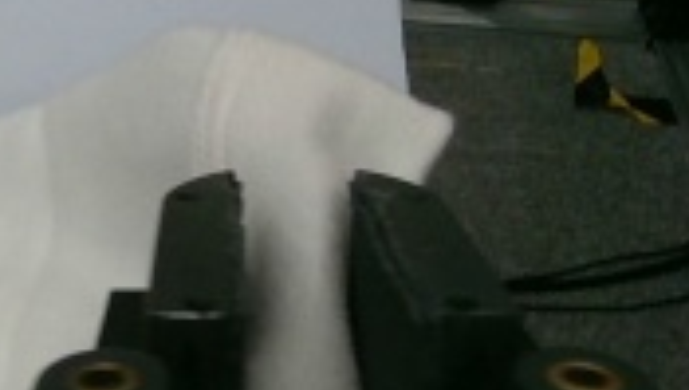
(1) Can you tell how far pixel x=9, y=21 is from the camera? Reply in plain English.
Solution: Pixel x=9, y=21 appears at a camera distance of 25.3 centimeters.
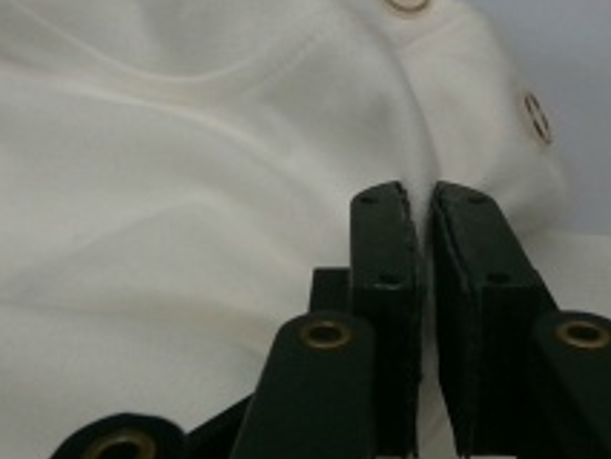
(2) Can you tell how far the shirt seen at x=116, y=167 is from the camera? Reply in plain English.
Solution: The shirt seen at x=116, y=167 appears at a camera distance of 13.2 centimeters.
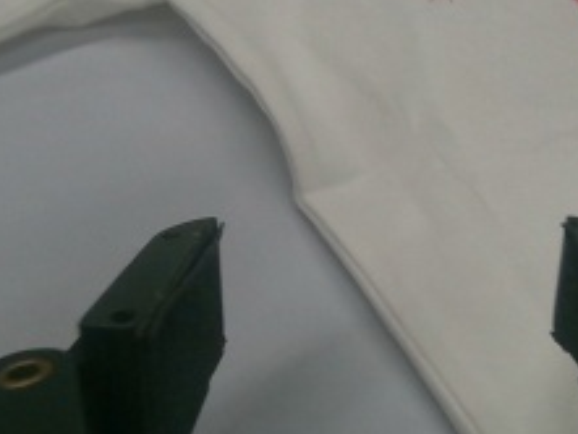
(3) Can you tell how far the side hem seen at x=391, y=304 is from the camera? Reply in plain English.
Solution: The side hem seen at x=391, y=304 appears at a camera distance of 14.3 centimeters.
